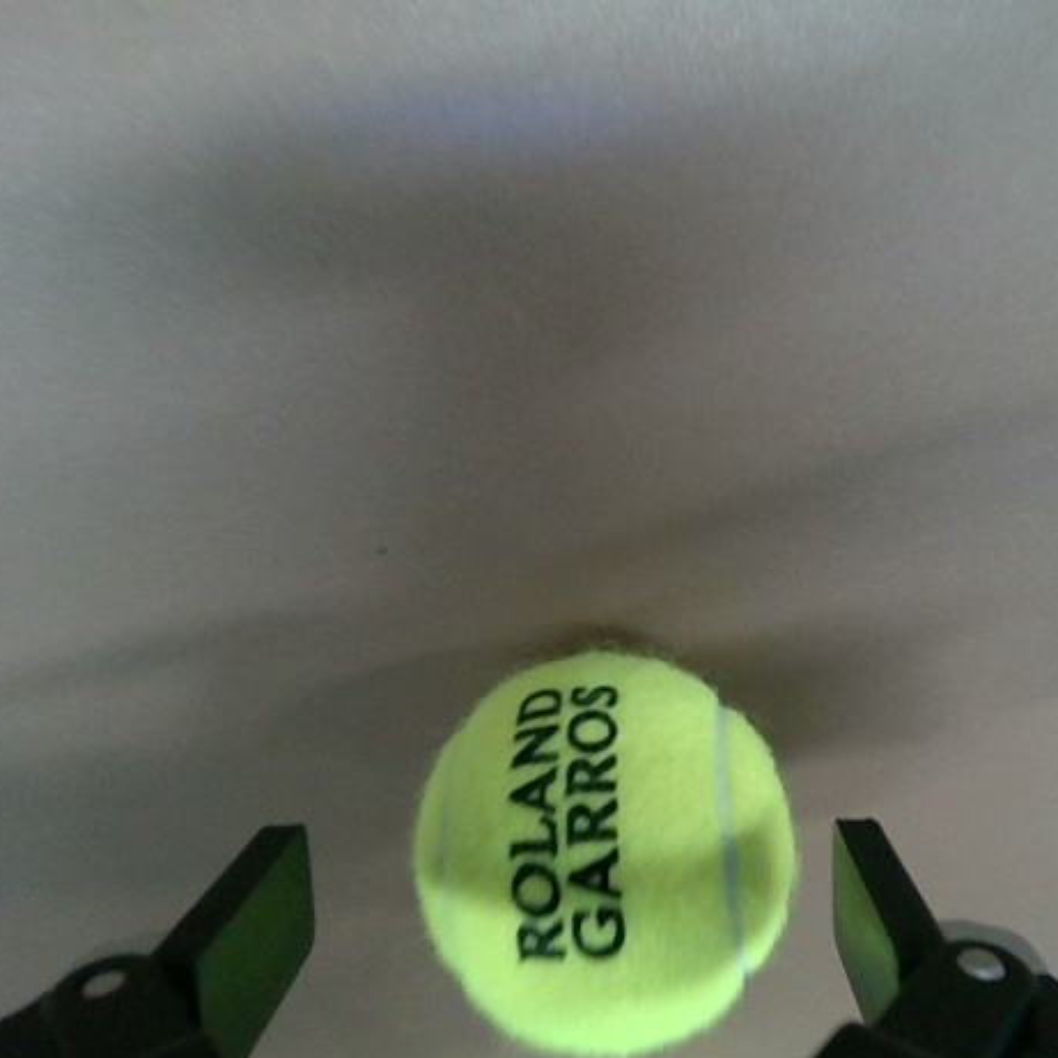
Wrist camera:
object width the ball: 2.5 in.
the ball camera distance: 5.4 in.
